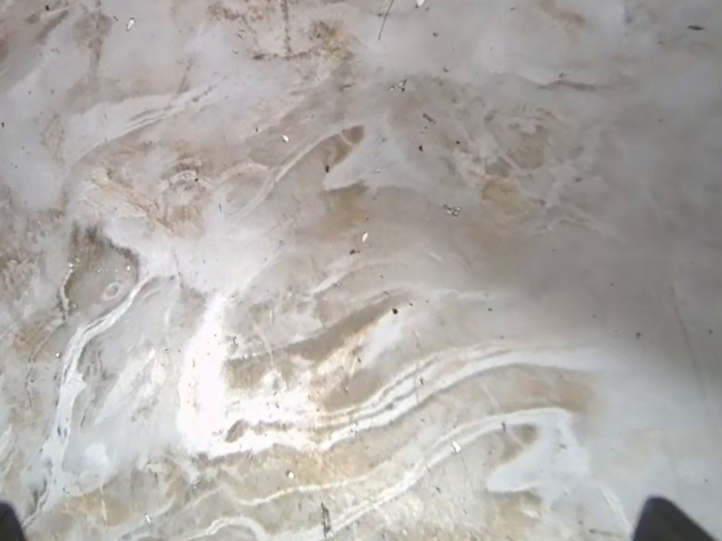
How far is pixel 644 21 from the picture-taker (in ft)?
0.530

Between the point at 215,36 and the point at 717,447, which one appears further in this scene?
the point at 215,36

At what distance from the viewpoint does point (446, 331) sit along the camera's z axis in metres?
0.185

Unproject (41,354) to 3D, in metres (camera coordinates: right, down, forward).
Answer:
(-0.122, 0.029, 0.235)

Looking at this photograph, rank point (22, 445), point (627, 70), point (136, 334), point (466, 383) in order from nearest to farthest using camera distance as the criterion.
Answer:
point (627, 70)
point (466, 383)
point (136, 334)
point (22, 445)

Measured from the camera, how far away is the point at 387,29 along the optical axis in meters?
0.183

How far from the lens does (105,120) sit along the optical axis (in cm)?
21.9

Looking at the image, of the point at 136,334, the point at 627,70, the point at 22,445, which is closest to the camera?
the point at 627,70

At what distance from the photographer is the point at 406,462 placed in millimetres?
192

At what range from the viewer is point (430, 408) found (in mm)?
188

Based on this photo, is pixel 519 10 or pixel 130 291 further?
pixel 130 291

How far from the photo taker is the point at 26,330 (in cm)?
23.7

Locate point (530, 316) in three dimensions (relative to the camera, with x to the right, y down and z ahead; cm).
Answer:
(4.6, 1.1, 17.7)

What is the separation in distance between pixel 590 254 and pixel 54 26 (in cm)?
20.6

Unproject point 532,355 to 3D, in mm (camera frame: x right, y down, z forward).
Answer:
(47, 21, 178)

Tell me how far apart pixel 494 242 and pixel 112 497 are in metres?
0.159

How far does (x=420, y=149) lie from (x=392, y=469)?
89 millimetres

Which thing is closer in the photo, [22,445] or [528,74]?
[528,74]

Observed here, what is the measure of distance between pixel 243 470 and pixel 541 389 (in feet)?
0.324

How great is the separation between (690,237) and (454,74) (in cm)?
7.4

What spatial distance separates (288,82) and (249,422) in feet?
0.343

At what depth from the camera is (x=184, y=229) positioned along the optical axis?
211 mm

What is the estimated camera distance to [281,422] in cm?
20.4
